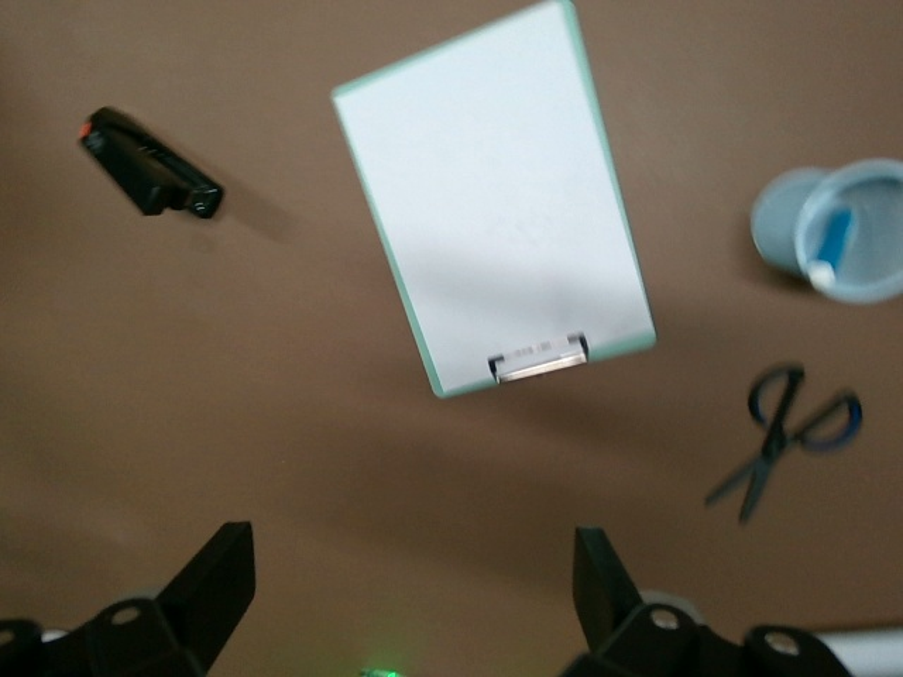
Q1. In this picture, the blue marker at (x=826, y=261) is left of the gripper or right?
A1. right

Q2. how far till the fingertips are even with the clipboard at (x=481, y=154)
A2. 0.351 m

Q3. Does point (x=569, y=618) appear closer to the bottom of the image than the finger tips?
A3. yes

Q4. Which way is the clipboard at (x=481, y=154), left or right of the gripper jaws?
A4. right

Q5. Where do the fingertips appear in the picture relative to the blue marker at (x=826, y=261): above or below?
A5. below

